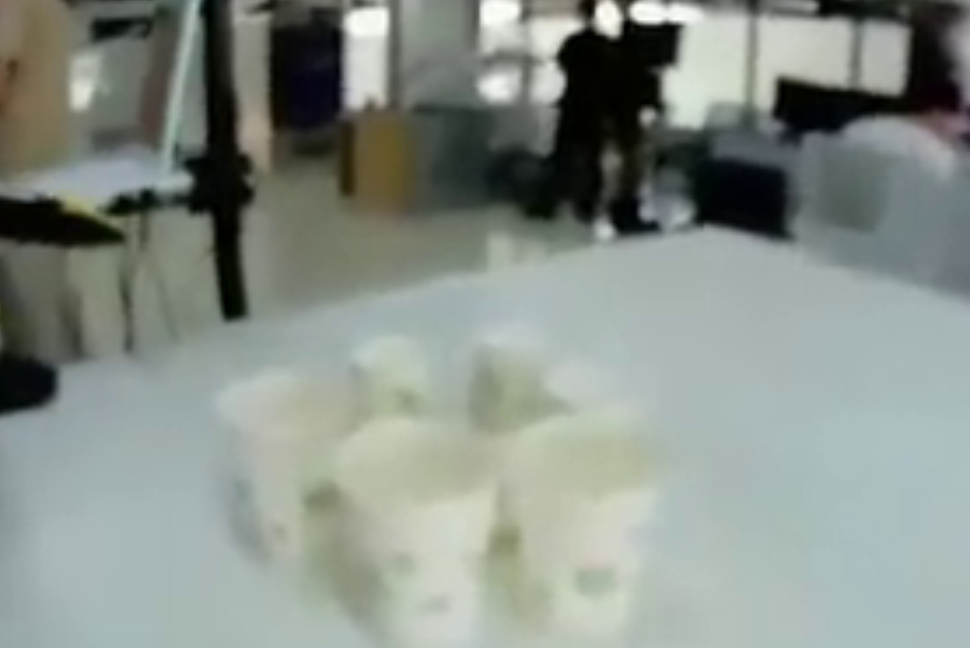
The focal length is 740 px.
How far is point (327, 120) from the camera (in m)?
5.49
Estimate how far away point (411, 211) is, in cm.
521.1
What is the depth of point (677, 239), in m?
1.18
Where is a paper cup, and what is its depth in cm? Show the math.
Position in the image: (414, 478)
Opposite edges: (351, 541), (488, 541)
Size in the image = 488 - 351 = 137 px
Real size ≈ 5.8 cm
Depth = focal length × real size / size in the image = 740 × 5.8 / 137 = 31.3 cm
